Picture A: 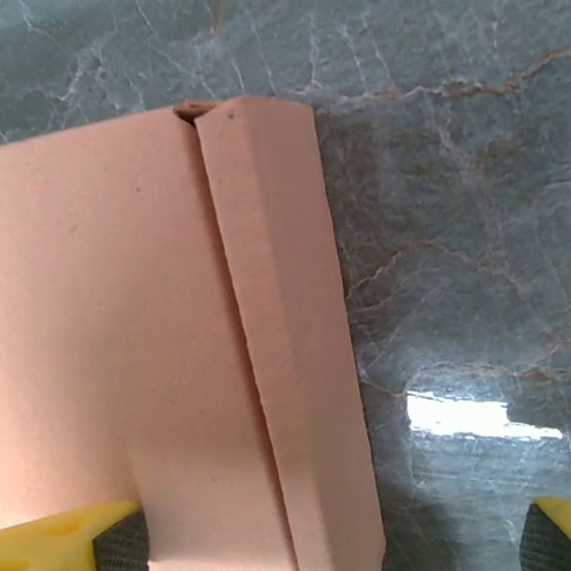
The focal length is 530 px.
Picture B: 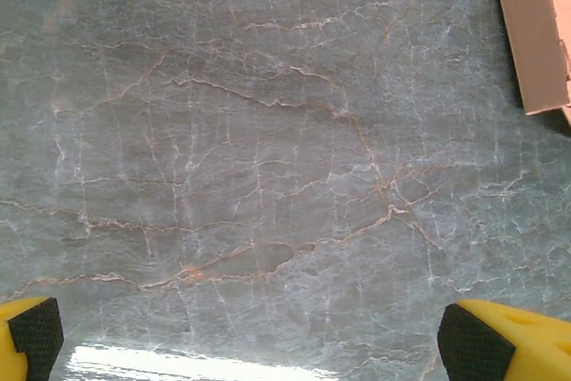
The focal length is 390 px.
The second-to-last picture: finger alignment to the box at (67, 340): 0.043 metres to the left; 0.032 metres up
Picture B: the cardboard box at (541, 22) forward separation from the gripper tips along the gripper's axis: 0.183 metres
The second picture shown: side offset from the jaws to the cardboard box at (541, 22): 0.173 metres to the right
